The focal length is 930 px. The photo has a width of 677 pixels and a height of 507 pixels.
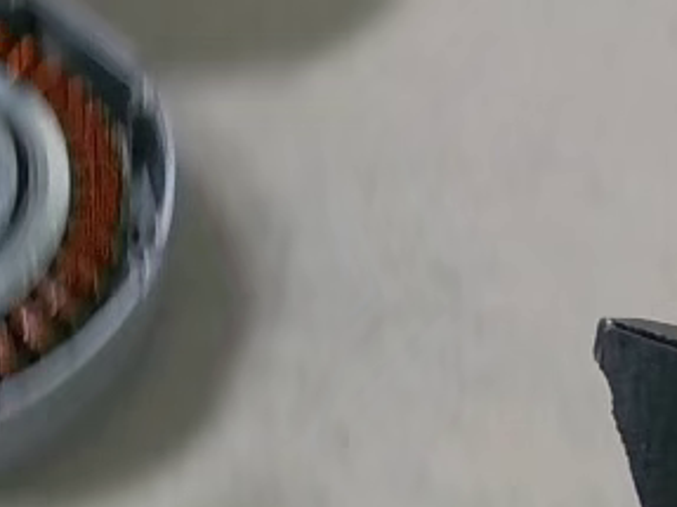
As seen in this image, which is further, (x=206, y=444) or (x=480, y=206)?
(x=480, y=206)

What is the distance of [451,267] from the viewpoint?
182 millimetres

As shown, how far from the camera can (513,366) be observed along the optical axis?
0.174 meters

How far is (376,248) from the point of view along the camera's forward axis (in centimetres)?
18.1

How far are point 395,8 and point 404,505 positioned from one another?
112mm

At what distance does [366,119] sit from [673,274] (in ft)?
0.218

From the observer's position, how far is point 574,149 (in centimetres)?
20.2

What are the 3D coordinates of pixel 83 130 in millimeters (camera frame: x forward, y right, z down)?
(153, -43, -20)

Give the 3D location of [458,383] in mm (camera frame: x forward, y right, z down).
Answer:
(170, 21, 24)

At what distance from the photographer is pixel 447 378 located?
17.0cm

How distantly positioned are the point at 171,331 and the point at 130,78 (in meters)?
0.045

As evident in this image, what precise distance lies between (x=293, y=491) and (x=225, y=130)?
74 millimetres

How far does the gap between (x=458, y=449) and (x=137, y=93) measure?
8.2 cm

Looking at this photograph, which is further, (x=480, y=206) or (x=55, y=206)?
(x=480, y=206)

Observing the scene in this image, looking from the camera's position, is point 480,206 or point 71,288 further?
point 480,206

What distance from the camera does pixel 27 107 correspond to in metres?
0.152

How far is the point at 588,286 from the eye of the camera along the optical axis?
7.29 inches

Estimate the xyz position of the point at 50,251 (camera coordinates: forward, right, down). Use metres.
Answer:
(0.140, -0.044, 0.000)

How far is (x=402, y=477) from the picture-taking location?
15.9 centimetres

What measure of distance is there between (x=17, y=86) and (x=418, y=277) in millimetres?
81

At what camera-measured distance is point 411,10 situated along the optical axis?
8.42 inches
